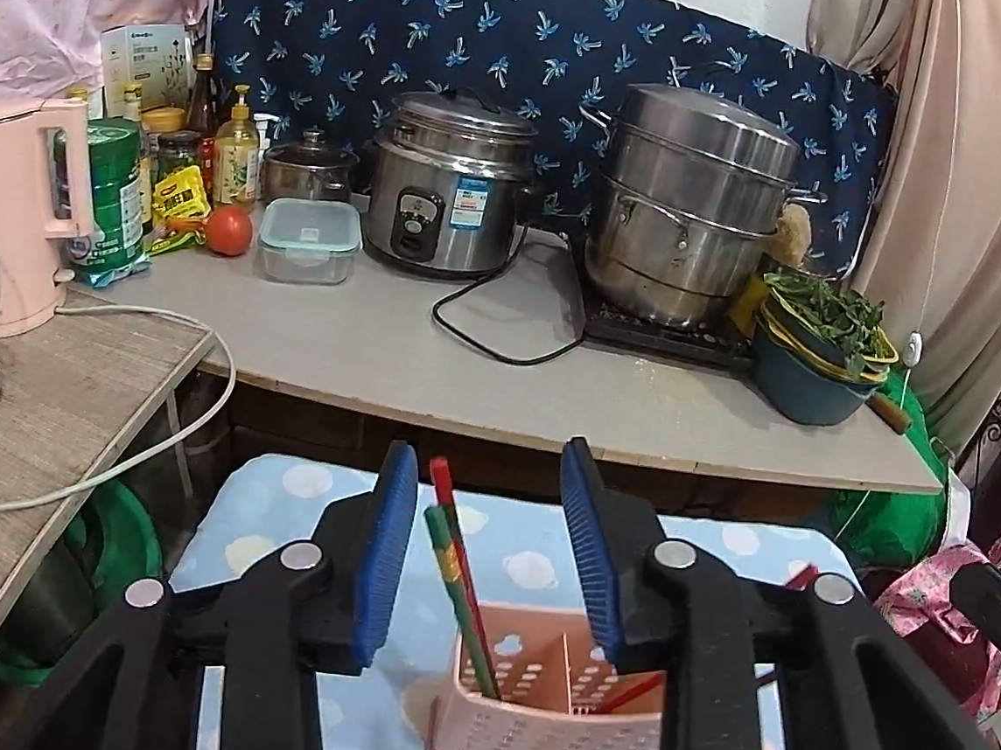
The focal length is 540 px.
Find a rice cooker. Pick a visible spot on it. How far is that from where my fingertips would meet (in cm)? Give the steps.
Where the fingertips would meet: at (486, 452), depth ~ 13.1 cm
Rice cooker: at (453, 170), depth ~ 73.3 cm
Forward = object depth - fingertip depth = 73.3 - 13.1 = 60.2 cm
Right of the fingertips ~ -4.7 cm
Down from the fingertips ~ -23.4 cm
Distance = sqrt(forward**2 + right**2 + down**2) = sqrt(60.2**2 + (-4.7)**2 + (-23.4)**2) = 64.8 cm
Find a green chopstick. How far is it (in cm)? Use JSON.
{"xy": [439, 529], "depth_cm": 21.5}
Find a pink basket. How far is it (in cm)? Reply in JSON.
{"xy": [541, 733], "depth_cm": 21.2}
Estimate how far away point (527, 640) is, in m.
0.263
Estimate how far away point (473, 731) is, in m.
0.223
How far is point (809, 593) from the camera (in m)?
0.062
